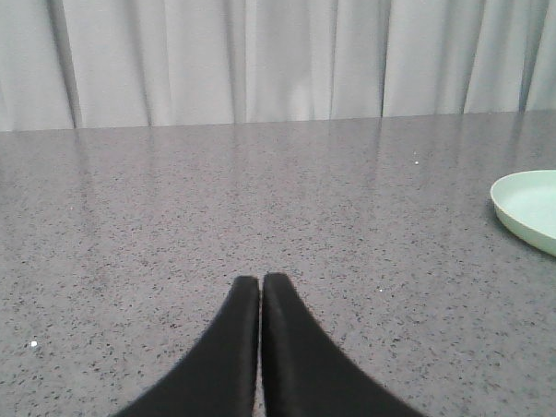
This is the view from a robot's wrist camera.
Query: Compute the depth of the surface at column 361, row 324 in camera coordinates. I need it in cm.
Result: 29.7
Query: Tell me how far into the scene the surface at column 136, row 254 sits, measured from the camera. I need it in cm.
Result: 37.4
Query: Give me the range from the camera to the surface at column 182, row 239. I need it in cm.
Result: 39.6
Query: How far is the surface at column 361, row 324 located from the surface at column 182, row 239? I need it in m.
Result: 0.175
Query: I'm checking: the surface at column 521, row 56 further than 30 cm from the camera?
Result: yes
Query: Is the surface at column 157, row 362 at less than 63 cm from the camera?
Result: yes
